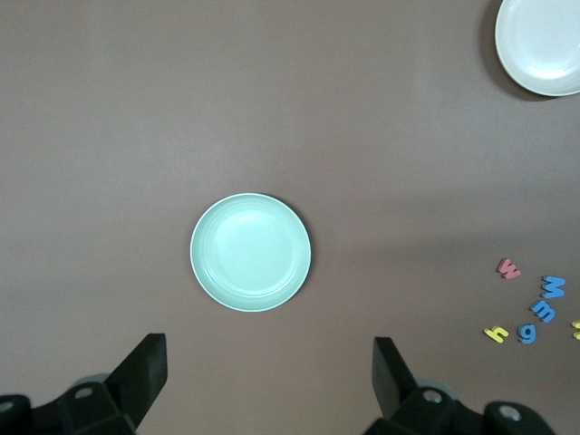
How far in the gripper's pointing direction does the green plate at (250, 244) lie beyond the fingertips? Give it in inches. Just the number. 17.2
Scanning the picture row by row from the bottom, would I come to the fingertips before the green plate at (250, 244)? yes
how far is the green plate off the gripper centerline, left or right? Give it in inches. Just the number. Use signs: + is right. -2.5
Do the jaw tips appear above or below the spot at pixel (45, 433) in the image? above
